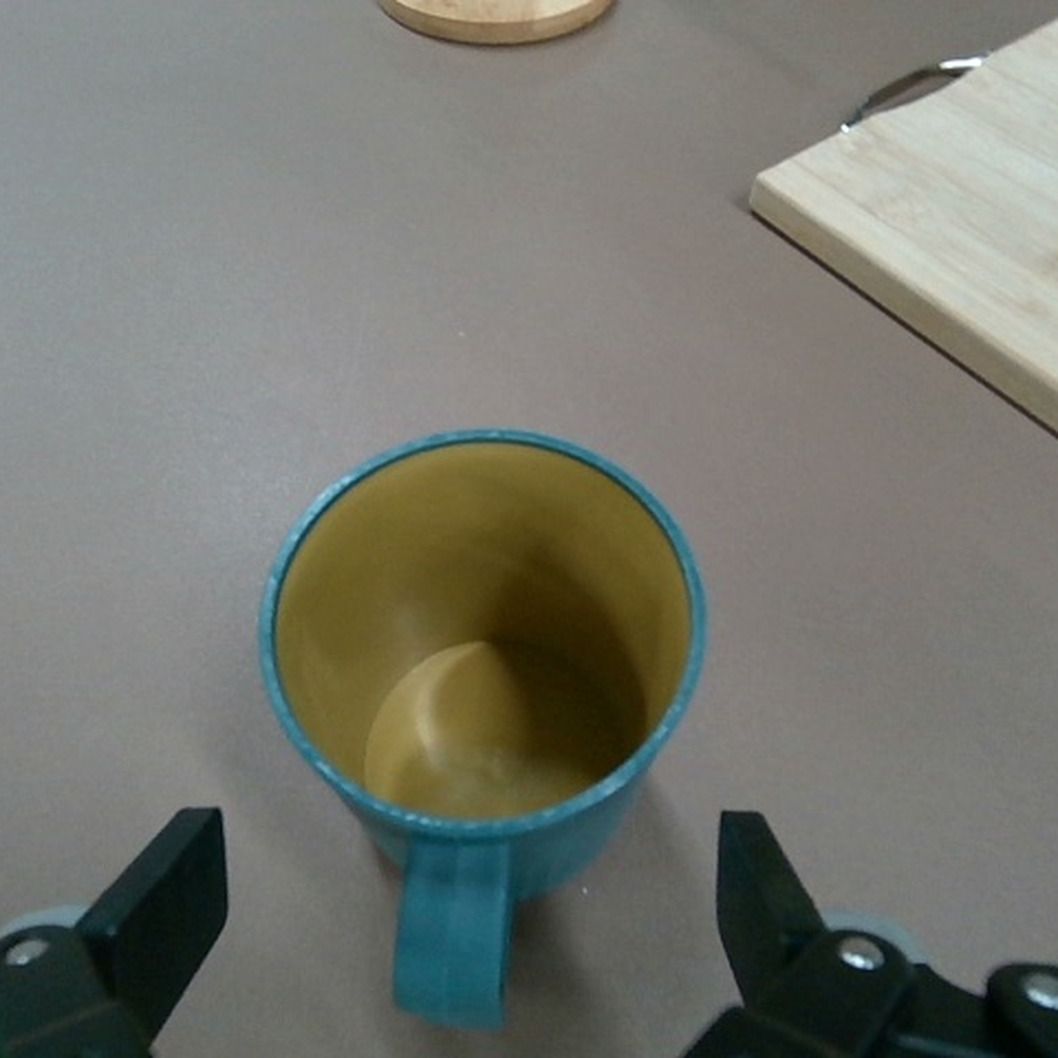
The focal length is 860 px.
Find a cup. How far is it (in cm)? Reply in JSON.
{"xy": [481, 618], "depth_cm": 24.1}
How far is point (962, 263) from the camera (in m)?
0.334
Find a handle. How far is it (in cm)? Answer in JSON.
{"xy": [457, 902], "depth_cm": 13.7}
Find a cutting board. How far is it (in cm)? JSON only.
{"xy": [951, 203], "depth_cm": 35.3}
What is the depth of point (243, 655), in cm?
25.8
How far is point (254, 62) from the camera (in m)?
0.436
